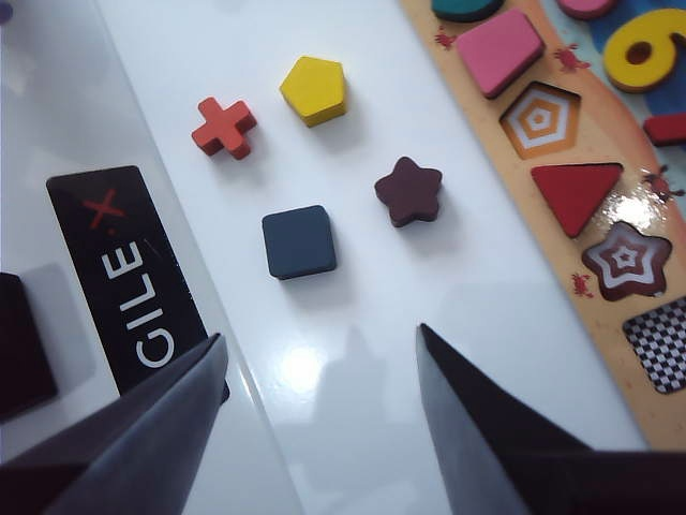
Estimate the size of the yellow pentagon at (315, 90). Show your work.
Real size ≈ 3.6 cm
Opposite edges: (302, 57), (327, 119)
Size in the image = √((327 − 302)² + (119 − 57)²) = 67 px
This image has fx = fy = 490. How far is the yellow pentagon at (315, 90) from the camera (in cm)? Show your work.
Depth = focal length × real size / size in the image = 490 × 3.6 / 67 = 26.3 cm
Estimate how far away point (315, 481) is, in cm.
23.5
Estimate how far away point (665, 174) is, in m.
0.217
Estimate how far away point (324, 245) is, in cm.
24.2
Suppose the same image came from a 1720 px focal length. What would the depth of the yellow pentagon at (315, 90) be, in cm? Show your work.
Depth = focal length × real size / size in the image = 1720 × 3.6 / 67 = 92.4 cm
